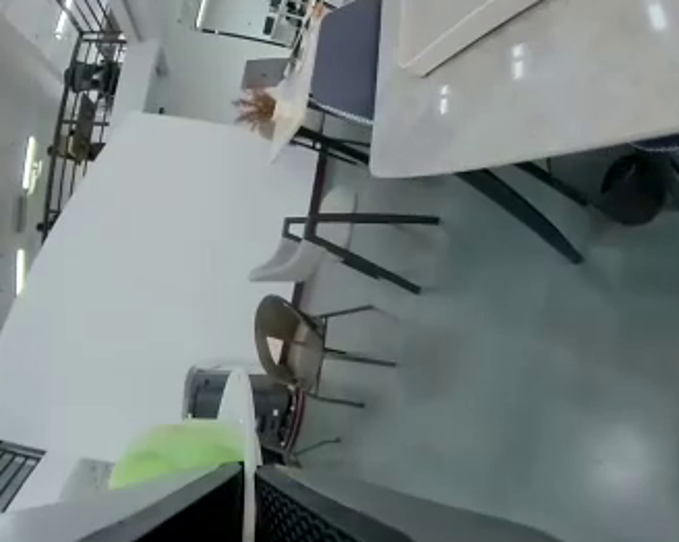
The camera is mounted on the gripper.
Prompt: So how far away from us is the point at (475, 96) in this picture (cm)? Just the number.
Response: 34.4

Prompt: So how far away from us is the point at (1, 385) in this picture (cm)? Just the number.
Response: 188.5

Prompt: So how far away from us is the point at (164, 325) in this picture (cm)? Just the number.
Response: 252.3

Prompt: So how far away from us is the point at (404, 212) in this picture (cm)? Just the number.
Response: 179.1

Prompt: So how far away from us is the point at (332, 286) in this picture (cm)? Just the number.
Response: 251.7

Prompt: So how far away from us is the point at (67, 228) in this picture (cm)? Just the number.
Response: 220.4

